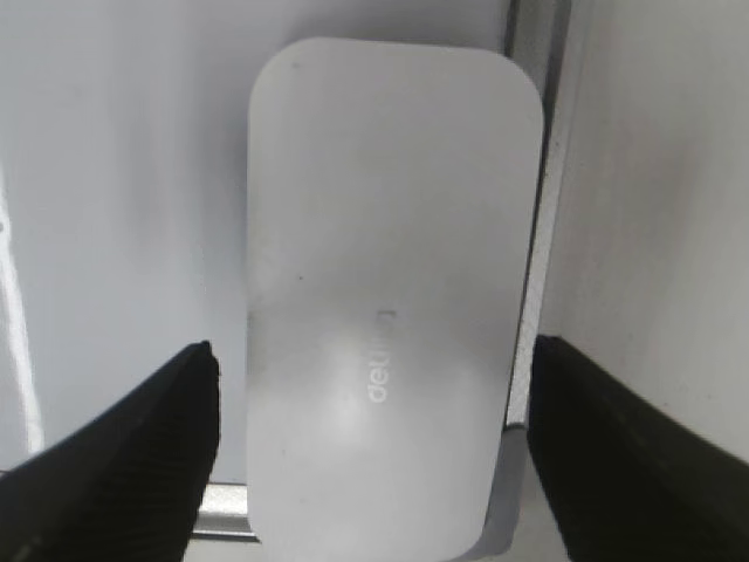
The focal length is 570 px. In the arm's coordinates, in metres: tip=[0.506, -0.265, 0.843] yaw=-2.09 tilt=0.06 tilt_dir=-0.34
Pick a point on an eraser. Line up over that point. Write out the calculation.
Eraser: at (392, 234)
Where the gripper would land: (371, 357)
Offset right in the image ~ 0.004 m
Offset up in the image ~ 0.028 m
Image right, in the arm's axes = (cos(yaw), sin(yaw)) = (cos(-2.09), sin(-2.09)) = (-0.496, -0.868)
Image up, in the arm's axes = (-sin(yaw), cos(yaw)) = (0.868, -0.496)
Move = offset right * image right + offset up * image up = 0.004 * (-0.496, -0.868) + 0.028 * (0.868, -0.496) = (0.022, -0.017) m
Target = tip + move = (0.506, -0.265) + (0.022, -0.017) = (0.528, -0.282) m
Length of the move = sqrt(0.022**2 + (-0.017)**2) = 0.028 m
Lined up before moving (within 0.02 m)? 0.028 >= 0.02, so no
